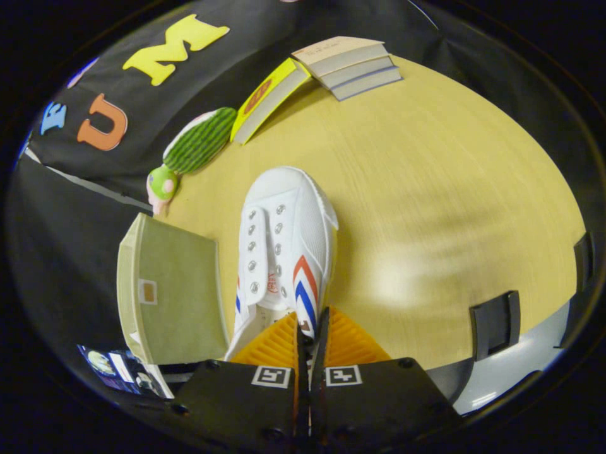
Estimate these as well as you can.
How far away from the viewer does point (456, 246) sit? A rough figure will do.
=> 0.18 metres
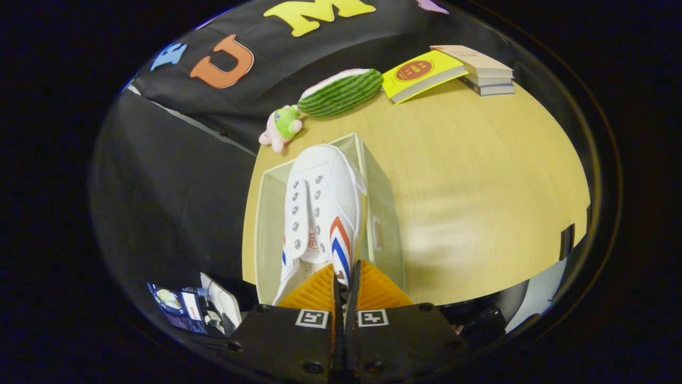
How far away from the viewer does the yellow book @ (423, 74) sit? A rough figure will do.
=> 0.32 metres
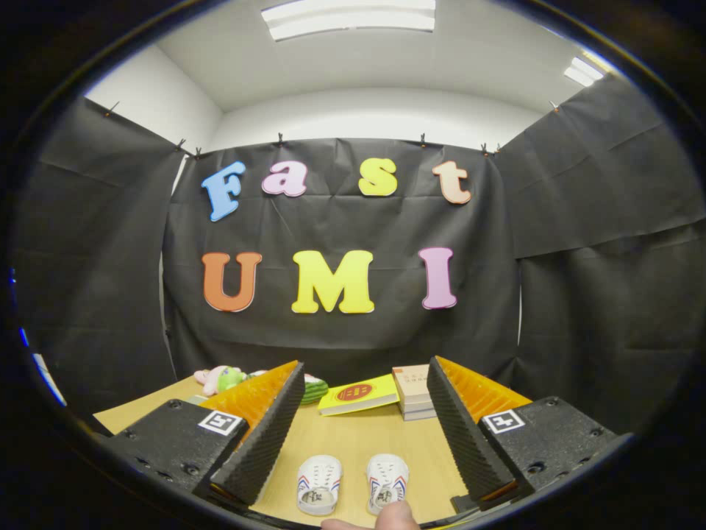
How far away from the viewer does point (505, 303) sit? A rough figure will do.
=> 0.89 metres
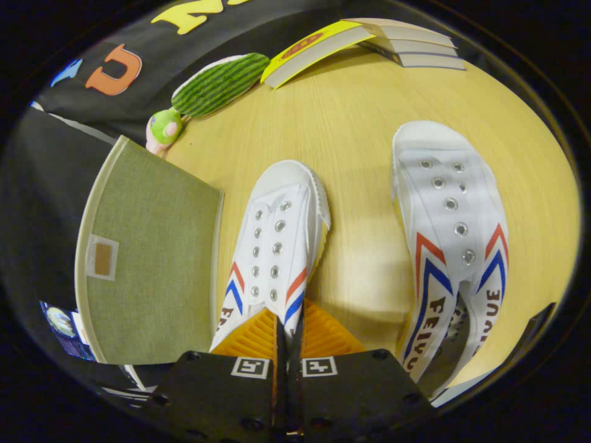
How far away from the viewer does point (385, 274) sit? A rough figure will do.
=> 0.15 metres
